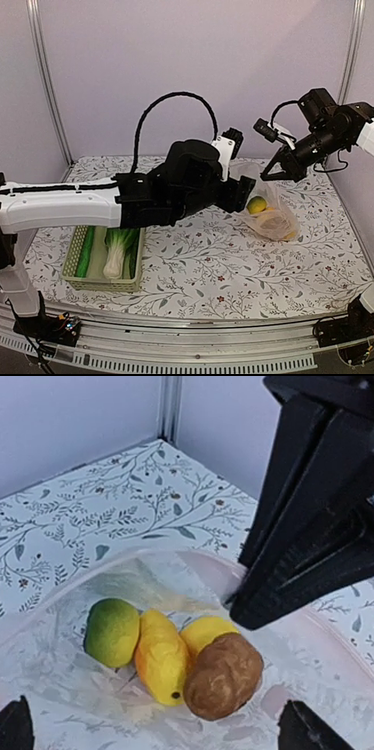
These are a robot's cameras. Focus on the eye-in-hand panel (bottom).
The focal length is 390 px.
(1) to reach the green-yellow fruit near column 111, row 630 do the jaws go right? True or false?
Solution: false
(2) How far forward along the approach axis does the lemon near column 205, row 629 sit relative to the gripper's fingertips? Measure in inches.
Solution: 10.1
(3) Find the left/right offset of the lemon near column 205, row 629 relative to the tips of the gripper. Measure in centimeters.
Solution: 5.2 right
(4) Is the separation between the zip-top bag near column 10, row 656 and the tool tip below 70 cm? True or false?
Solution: true
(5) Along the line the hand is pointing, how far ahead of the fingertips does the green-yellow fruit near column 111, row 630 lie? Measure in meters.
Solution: 0.241
